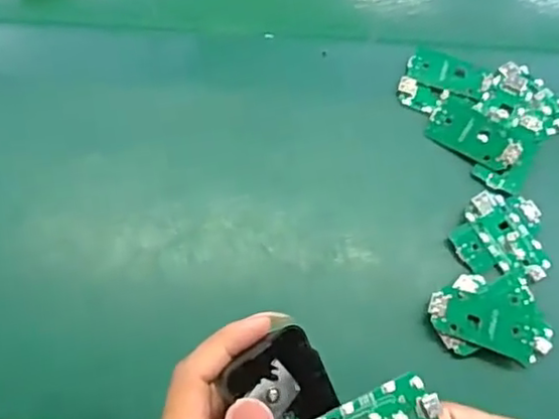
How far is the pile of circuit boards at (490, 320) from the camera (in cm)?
37.9
